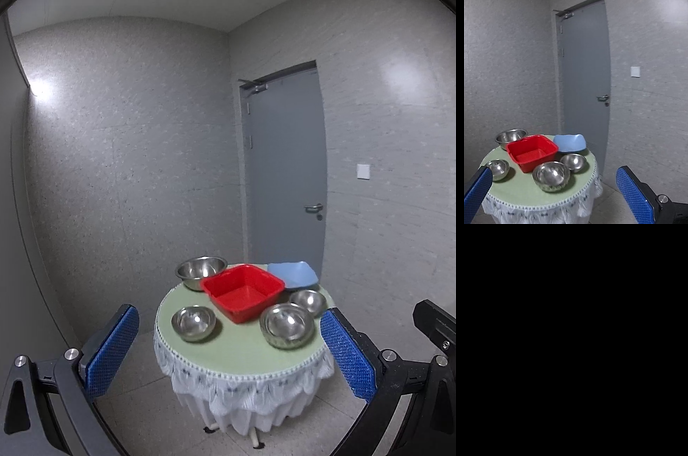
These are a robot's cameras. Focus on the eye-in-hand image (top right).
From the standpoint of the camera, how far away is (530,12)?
164.3cm

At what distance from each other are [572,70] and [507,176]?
162.5 cm

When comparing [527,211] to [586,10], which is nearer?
[527,211]

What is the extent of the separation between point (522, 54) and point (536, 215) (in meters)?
1.794

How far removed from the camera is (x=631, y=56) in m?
1.203

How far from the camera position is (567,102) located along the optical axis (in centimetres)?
214.4

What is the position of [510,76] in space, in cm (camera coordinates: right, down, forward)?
(-79.6, -45.6, 168.5)

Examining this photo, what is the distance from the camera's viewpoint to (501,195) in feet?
1.429

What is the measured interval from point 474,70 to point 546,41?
40.91 inches

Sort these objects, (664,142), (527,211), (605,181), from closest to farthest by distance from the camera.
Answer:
(527,211) → (664,142) → (605,181)

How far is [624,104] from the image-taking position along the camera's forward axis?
4.525 feet

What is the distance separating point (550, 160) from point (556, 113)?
5.485 feet

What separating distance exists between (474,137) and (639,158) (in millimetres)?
1888

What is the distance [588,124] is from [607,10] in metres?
1.348

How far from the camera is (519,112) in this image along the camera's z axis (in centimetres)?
186.3

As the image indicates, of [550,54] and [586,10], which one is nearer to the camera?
[586,10]

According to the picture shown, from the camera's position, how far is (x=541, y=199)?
1.473 feet

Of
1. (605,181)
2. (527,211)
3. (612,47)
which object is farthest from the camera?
(605,181)

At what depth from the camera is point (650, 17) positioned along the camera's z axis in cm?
92.8

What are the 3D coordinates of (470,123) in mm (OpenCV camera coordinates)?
(-1246, 111, 1446)

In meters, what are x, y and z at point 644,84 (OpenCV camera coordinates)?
(0.585, -0.243, 1.169)

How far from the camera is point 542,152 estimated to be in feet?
2.459

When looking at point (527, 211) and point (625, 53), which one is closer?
point (527, 211)
